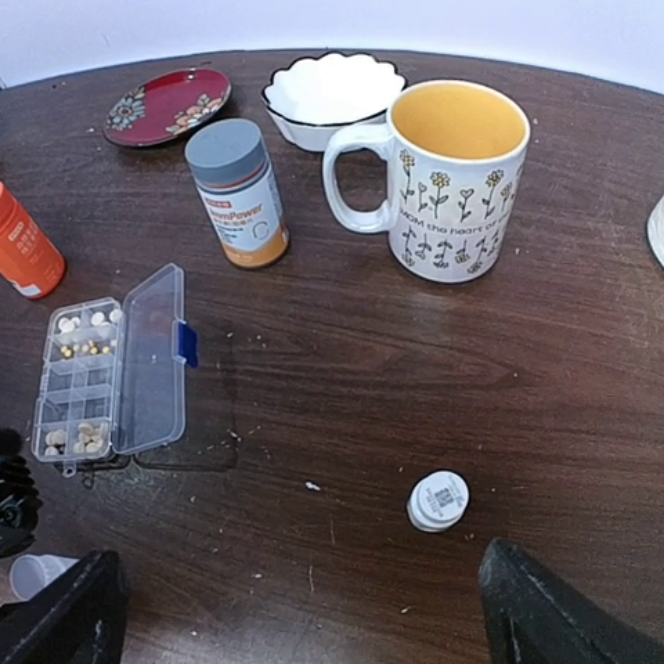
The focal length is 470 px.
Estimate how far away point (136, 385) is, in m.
0.31
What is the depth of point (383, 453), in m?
0.28
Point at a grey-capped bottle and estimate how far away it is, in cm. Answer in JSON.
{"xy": [237, 194], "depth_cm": 29.3}
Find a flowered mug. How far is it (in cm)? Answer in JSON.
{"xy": [441, 181], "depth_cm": 24.5}
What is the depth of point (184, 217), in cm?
40.8
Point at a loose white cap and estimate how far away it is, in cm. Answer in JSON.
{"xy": [440, 500], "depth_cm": 21.3}
